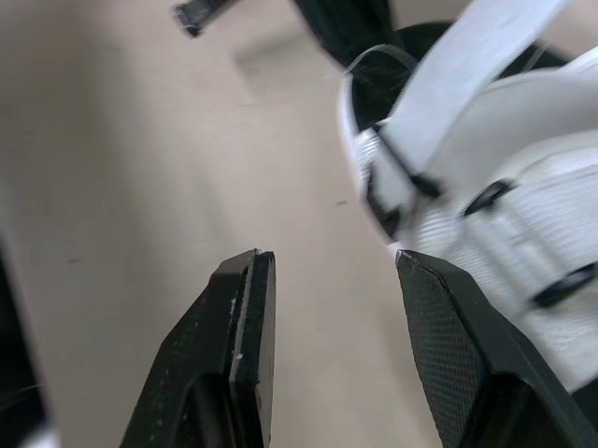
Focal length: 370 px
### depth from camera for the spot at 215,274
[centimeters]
about 7.4 centimeters

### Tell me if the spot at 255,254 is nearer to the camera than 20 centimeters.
yes

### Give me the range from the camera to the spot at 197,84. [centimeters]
about 17.6 centimeters

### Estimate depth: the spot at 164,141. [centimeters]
about 16.9 centimeters

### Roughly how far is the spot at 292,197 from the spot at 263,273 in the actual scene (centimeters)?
about 7.7 centimeters

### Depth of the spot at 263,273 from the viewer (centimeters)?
about 7.8 centimeters

